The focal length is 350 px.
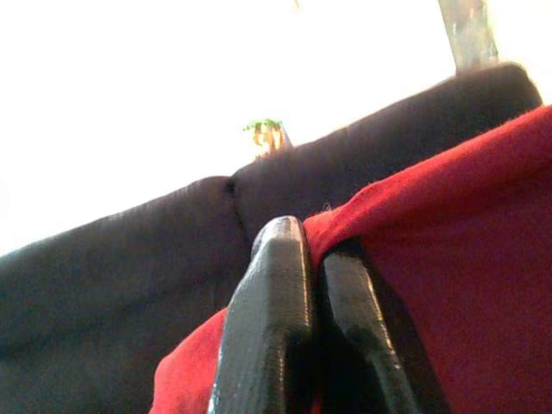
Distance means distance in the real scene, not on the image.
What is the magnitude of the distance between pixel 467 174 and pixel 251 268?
0.050m

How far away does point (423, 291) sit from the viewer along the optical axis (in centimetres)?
8.8

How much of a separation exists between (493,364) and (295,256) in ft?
0.197

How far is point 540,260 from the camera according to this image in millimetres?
85

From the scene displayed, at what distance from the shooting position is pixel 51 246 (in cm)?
78.7

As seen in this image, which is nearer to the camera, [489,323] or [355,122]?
[489,323]

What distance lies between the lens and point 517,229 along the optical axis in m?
0.084

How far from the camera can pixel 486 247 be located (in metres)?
0.087

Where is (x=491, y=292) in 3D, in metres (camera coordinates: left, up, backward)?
(-0.054, -0.022, -0.088)

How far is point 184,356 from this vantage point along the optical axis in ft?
0.344

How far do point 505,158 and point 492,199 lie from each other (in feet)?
0.039

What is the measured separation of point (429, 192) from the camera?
7.6cm

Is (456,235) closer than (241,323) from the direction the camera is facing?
No

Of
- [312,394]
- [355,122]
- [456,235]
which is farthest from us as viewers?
[355,122]

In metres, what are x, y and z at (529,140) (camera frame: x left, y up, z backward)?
(-0.051, 0.013, -0.071)

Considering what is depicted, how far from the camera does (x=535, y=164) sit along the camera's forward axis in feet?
0.238

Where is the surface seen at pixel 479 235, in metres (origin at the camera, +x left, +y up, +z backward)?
(-0.049, -0.007, -0.086)

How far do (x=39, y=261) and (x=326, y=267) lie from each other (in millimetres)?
908

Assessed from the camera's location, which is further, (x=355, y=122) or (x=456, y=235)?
(x=355, y=122)

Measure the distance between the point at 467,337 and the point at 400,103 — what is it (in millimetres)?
626

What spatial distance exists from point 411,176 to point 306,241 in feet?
0.091

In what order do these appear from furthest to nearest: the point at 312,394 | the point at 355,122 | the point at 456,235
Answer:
1. the point at 355,122
2. the point at 456,235
3. the point at 312,394

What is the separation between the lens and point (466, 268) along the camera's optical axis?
88 mm
